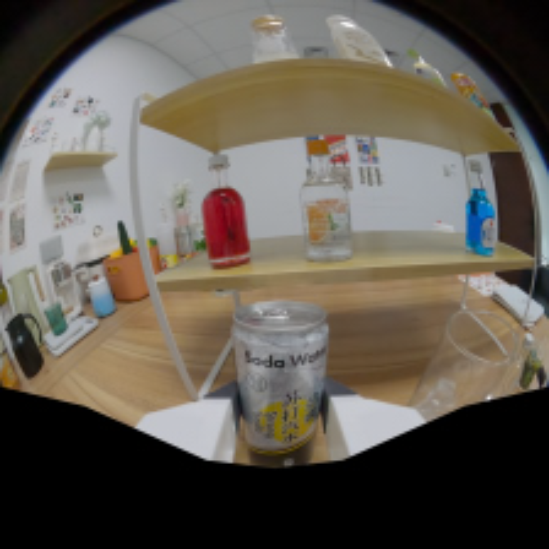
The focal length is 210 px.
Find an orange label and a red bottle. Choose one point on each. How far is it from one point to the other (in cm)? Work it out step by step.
Orange label: pixel (327, 219), depth: about 14.7 cm
Red bottle: pixel (226, 226), depth: about 16.7 cm
Difference across the image: about 7.6 cm
Depth difference = 16.7 - 14.7 = 2.0 cm
Distance = sqrt(difference across the image^2 + depth difference^2) = sqrt(7.6^2 + 2.0^2) = 7.9 cm
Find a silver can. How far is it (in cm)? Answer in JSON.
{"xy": [280, 373], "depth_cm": 8.9}
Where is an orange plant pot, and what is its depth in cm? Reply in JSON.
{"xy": [126, 273], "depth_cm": 52.9}
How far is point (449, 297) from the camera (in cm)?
36.7
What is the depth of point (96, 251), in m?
0.538
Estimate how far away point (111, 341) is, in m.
0.344
